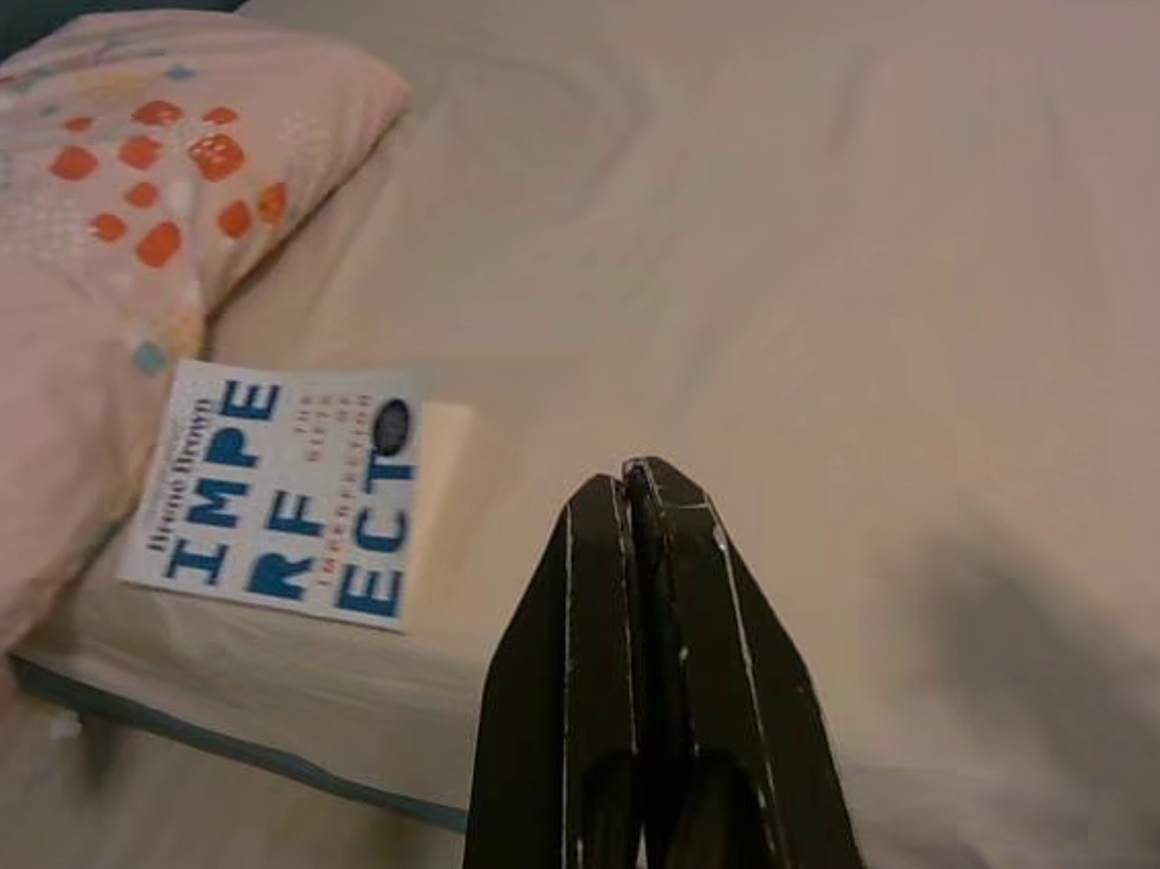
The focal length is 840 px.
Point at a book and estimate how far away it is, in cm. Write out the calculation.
Position in the image: (294, 494)
Opposite edges: (259, 606), (300, 374)
Size in pixels = √((300 - 259)² + (606 - 374)²) = 236 px
True size ≈ 14.1 cm
Depth = focal length × true size / size in pixels = 840 × 14.1 / 236 = 50.2 cm
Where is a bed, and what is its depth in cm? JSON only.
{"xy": [769, 271], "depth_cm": 57.2}
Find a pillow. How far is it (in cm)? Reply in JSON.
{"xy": [52, 230], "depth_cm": 53.3}
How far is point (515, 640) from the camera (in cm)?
8.1
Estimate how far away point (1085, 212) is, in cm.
59.1
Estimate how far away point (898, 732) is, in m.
0.363
